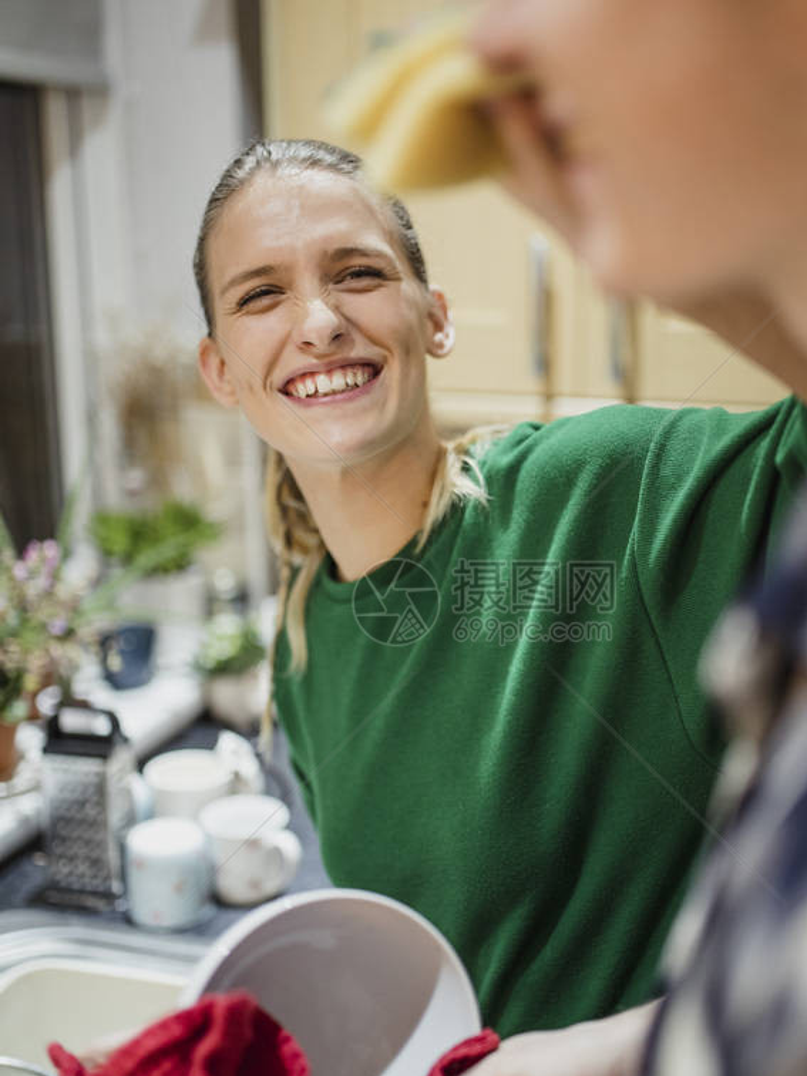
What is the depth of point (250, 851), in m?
0.872
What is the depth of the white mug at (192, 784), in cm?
98.5
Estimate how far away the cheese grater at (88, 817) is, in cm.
90.0
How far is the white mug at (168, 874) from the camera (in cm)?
85.6
